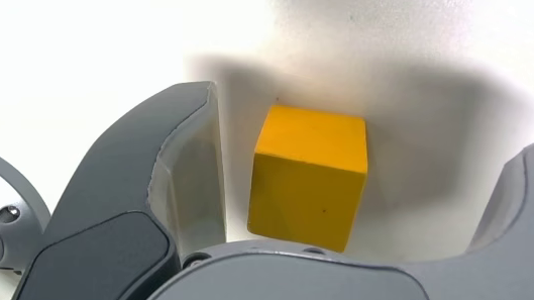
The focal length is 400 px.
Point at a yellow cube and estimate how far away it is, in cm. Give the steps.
Pixel: (310, 161)
Opposite edges: (253, 165), (363, 187)
Span in pixels = sqrt((363 - 253)^2 + (187 - 165)^2) = 112 px
Physical span ≈ 3.9 cm
Depth = focal length * physical span / span in pixels = 400 * 3.9 / 112 = 13.9 cm
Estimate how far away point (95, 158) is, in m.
0.089
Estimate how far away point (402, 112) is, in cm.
16.1
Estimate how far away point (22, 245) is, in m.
0.258
